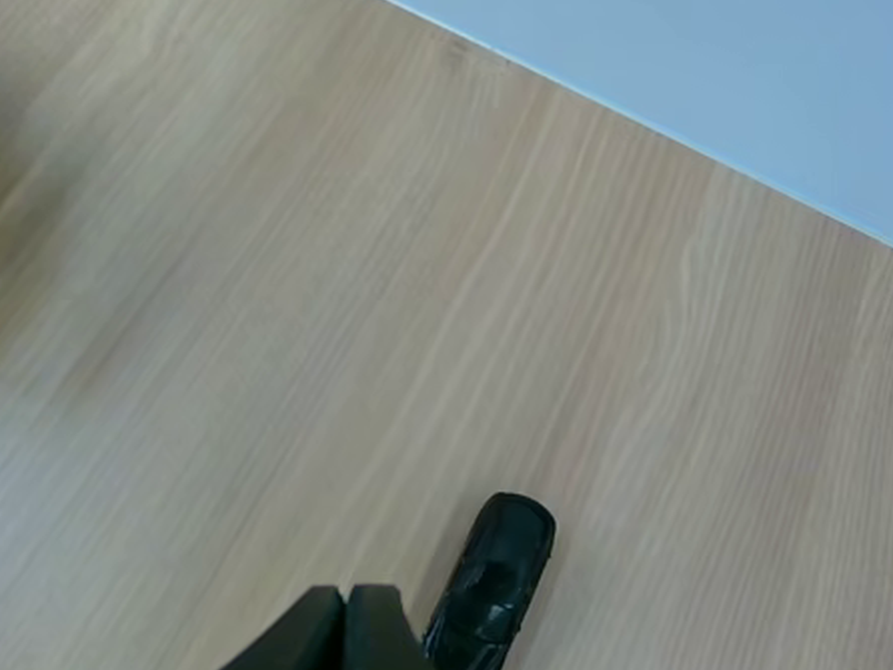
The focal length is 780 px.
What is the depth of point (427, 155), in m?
0.335
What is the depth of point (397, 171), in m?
0.330
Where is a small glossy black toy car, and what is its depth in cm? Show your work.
Position in the image: (495, 581)
Endpoints: (454, 578), (525, 609)
Size in the image = sqrt((525 - 454)^2 + (609 - 578)^2) = 77 px
Actual size ≈ 2.6 cm
Distance = focal length * actual size / size in the image = 780 * 2.6 / 77 = 26.3 cm
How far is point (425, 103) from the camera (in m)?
0.344
